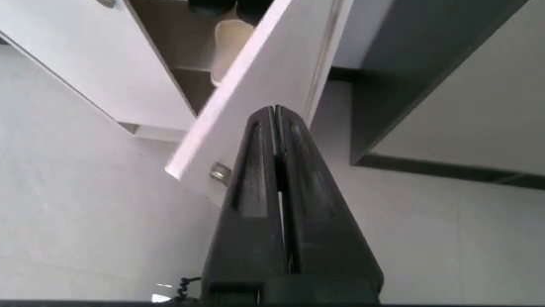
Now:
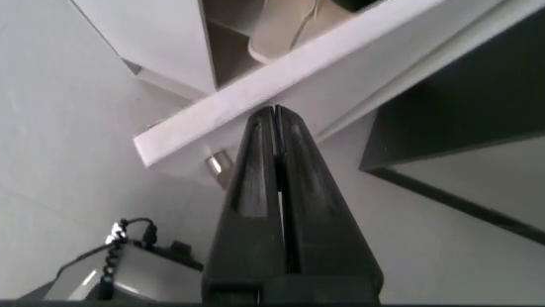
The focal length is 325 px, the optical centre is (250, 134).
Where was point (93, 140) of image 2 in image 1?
[108, 201]
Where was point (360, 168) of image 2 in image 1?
[351, 164]
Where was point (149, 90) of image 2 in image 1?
[148, 145]
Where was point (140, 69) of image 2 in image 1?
[137, 127]
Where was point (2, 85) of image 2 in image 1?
[21, 173]
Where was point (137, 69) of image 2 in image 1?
[134, 128]
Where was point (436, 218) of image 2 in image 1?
[435, 191]
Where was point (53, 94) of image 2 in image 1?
[66, 170]
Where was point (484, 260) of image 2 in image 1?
[493, 220]
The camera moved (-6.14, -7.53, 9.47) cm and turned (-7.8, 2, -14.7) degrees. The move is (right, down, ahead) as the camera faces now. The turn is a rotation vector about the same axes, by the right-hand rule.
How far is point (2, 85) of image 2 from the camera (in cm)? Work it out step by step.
Match in image 1: (21, 173)
Lens distortion: small
Corrected for the turn = (21, 173) rotated by (7.8, -2, 14.7) degrees = (6, 67)
Shift in y = 67 − 85 = -18 px
Pixels from centre = 67 − 134 = -67 px
Depth = (focal length × move down − pixels from centre × move ahead) ÷ shift = (325 × (-7.53) − (-67) × 9.47) ÷ (-18) = (-2447.25 − (-634.49)) ÷ (-18) = -1812.76 ÷ (-18) = 100.7 cm
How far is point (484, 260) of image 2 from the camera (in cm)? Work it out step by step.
Match in image 1: (493, 220)
Lens distortion: small
Corrected for the turn = (493, 220) rotated by (7.8, -2, 14.7) degrees = (445, 226)
Shift in x = 445 − 484 = -39 px
Pixels from centre = 445 − 250 = 195 px
Depth = (focal length × move right − pixels from centre × move ahead) ÷ shift = (325 × (-6.14) − 195 × 9.47) ÷ (-39) = (-1995.5 − 1846.65) ÷ (-39) = -3842.15 ÷ (-39) = 98.5 cm
